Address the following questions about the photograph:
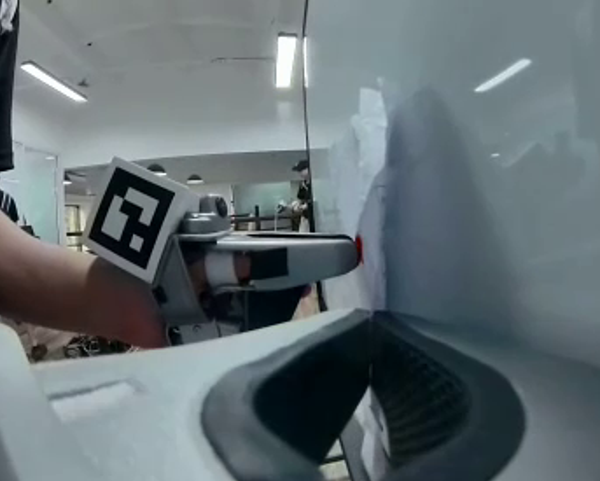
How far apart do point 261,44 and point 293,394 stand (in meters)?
4.209

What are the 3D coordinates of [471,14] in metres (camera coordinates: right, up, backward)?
(0.063, 0.088, -0.064)

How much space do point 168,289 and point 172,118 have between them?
489.4cm

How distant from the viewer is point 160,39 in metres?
3.092

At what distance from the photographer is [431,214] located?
116 mm

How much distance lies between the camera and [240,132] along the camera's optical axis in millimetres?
4250

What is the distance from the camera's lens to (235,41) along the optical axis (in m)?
3.131

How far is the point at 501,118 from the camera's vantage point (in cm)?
6.7

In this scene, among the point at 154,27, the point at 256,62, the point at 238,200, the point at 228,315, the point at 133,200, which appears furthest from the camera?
the point at 238,200

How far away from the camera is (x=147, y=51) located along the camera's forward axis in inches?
130.76

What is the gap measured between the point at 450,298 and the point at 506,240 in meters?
0.046

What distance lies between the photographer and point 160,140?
4276mm

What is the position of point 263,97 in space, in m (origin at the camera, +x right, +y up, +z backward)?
(-0.704, 2.312, -4.029)

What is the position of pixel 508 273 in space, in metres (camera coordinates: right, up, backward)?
(0.075, -0.016, -0.079)

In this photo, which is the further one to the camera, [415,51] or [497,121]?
[415,51]

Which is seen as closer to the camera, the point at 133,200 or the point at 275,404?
the point at 275,404

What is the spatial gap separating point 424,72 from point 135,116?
5.318 m

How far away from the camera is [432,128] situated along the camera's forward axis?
10.3 centimetres

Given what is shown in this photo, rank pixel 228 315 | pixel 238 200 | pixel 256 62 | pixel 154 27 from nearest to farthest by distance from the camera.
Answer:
pixel 228 315 → pixel 154 27 → pixel 256 62 → pixel 238 200

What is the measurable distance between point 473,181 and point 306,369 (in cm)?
9.1

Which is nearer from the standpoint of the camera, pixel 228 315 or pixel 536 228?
pixel 536 228

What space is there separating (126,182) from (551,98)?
23.2 cm

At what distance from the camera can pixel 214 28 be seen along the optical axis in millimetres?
2918
